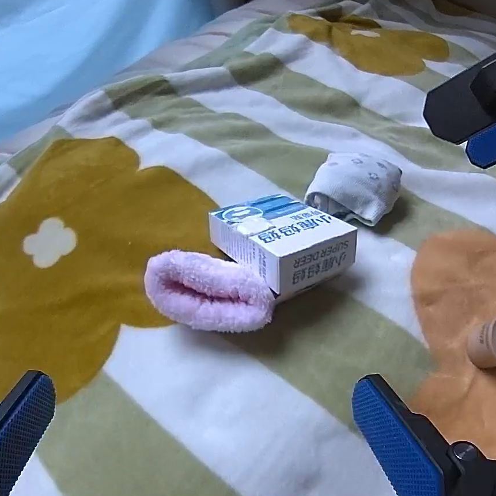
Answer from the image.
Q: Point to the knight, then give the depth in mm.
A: I can't see the knight here.
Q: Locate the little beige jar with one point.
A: (493, 340)
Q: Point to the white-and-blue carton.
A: (283, 251)
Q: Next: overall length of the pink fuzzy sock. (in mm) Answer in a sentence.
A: It's about 78 millimetres long.
